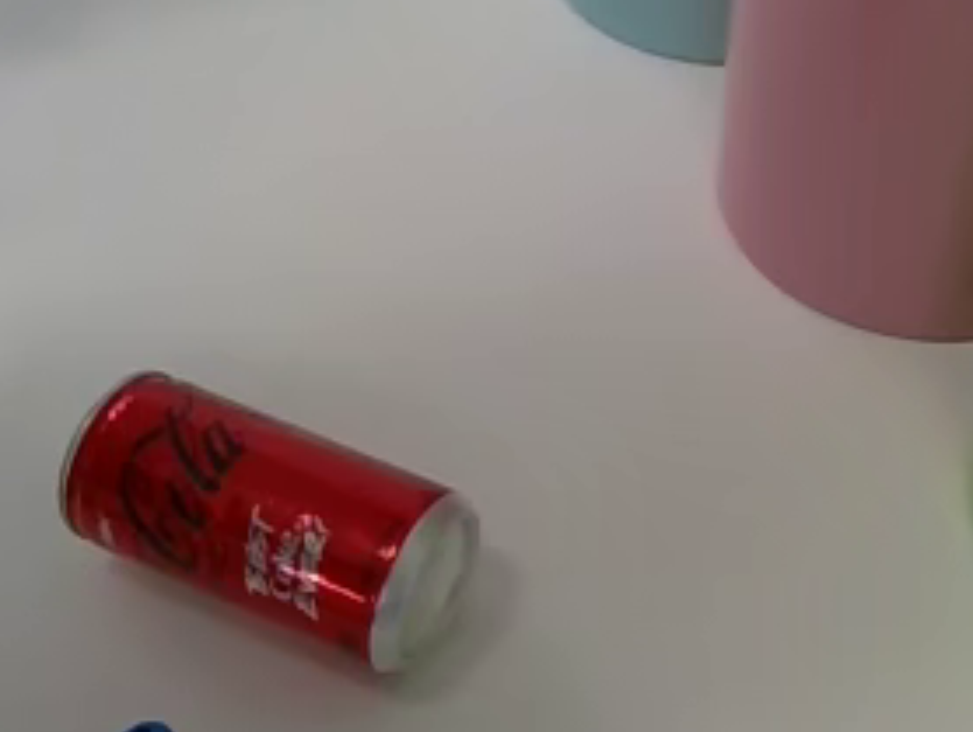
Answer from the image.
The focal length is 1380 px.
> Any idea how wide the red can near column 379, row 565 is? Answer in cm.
about 4.8cm
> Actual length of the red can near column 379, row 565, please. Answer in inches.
about 4.4in
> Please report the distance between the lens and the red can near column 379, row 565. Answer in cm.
about 34.8cm
